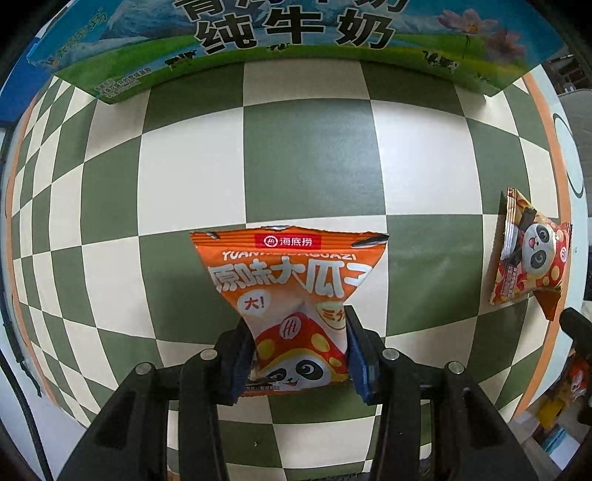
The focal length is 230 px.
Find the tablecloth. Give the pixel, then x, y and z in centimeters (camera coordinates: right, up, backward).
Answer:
(307, 159), at (0.5, 4.6, -10.9)

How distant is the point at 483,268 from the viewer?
111mm

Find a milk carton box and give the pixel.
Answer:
(289,41)

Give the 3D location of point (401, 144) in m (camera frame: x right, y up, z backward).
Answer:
(0.058, 0.059, -0.106)

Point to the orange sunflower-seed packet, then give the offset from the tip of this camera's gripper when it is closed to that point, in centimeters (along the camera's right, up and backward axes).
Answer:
(292, 296), offset (-0.1, 1.8, 5.0)

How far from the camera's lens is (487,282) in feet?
0.36

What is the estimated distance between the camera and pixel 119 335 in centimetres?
11.8

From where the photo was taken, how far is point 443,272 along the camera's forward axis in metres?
0.11

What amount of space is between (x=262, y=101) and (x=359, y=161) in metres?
0.06

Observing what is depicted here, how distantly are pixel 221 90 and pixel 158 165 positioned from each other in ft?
0.19

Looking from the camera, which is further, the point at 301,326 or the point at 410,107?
the point at 410,107

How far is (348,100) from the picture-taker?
0.346 feet

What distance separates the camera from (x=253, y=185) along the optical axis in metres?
0.11

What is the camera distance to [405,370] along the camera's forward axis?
0.208 feet

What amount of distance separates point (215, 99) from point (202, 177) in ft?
0.17

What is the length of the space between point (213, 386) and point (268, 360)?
26mm

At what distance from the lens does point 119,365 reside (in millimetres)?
121

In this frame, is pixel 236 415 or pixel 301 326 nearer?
pixel 301 326

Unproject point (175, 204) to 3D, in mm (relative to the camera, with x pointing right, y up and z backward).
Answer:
(-67, 26, -111)
